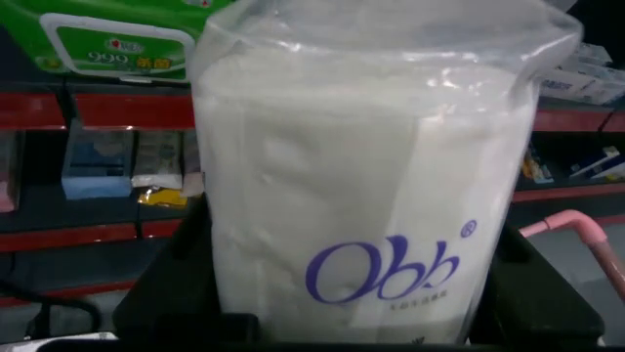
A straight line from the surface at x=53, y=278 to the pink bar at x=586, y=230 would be 128 centimeters long.
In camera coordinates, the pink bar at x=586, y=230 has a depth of 51 centimeters.
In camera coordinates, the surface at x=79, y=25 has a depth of 25 centimeters.
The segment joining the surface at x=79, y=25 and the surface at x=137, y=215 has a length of 51 centimeters.
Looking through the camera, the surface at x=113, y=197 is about 67 centimeters away.
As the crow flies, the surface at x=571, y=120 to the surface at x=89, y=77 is 76 centimeters.
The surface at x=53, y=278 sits 93 centimeters from the camera.
